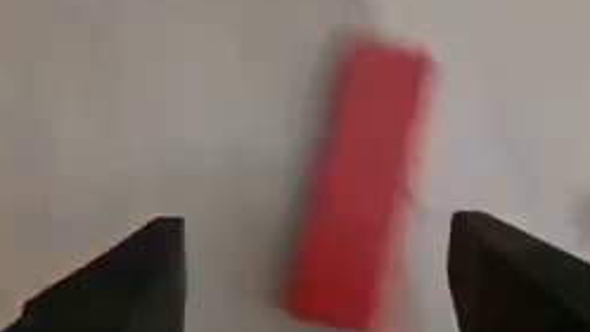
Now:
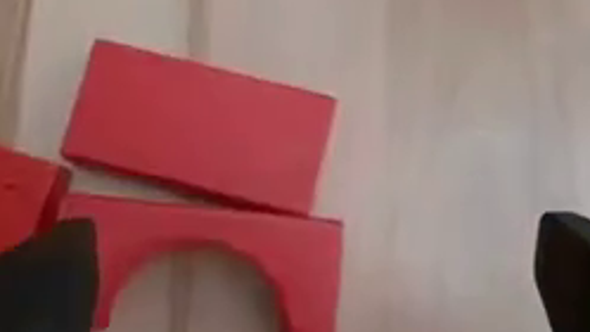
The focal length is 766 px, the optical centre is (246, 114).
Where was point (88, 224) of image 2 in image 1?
on the gripper
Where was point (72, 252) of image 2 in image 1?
on the gripper
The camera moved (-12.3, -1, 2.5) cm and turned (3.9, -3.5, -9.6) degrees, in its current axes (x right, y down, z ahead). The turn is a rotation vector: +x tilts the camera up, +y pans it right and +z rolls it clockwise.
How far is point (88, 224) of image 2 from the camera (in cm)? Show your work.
Match in image 1: it moves with the camera, so can't triangulate
Estimated depth ≈ 10.6 cm
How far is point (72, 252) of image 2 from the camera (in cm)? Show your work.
Match in image 1: it moves with the camera, so can't triangulate
Estimated depth ≈ 9.4 cm
